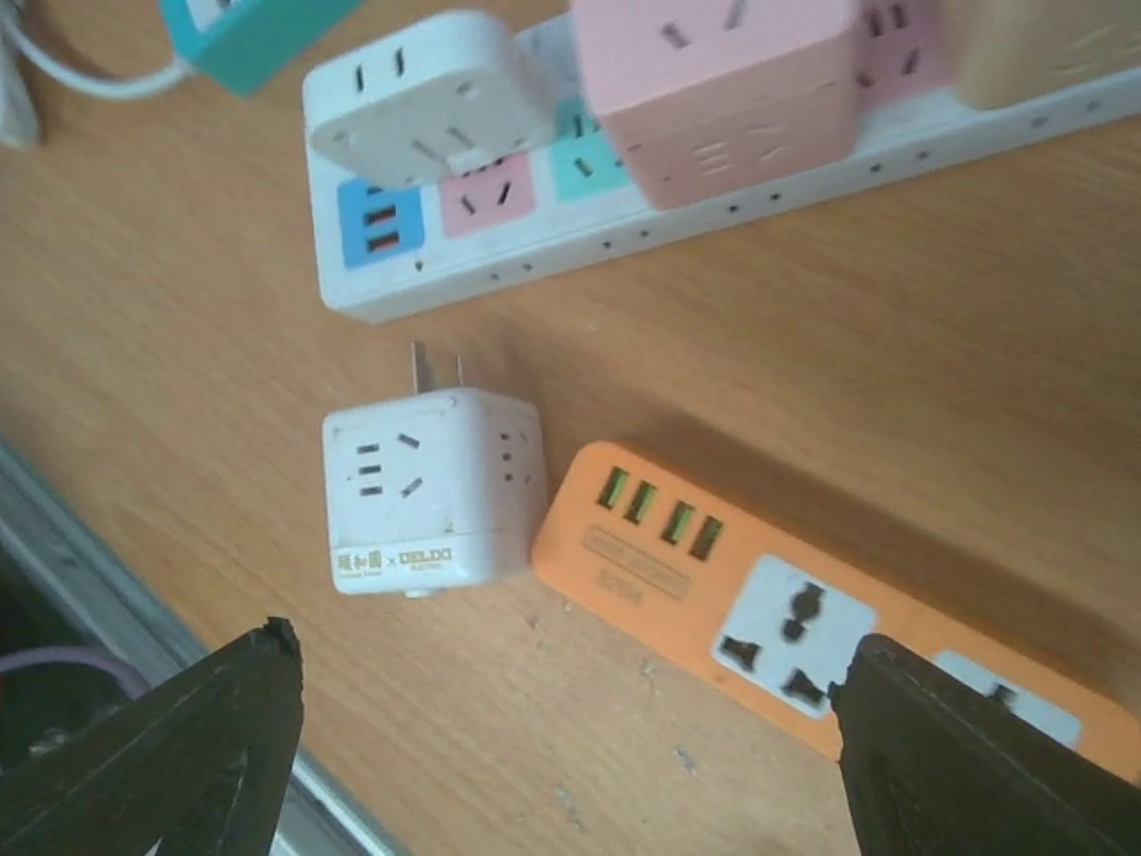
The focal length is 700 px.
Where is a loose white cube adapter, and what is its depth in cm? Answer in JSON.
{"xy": [434, 493], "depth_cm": 20.1}
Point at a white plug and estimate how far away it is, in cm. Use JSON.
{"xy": [428, 97], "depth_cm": 18.5}
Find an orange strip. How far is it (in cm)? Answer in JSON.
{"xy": [771, 610], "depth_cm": 19.1}
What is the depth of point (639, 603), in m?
0.203
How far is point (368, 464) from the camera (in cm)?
20.9
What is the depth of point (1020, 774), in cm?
6.0
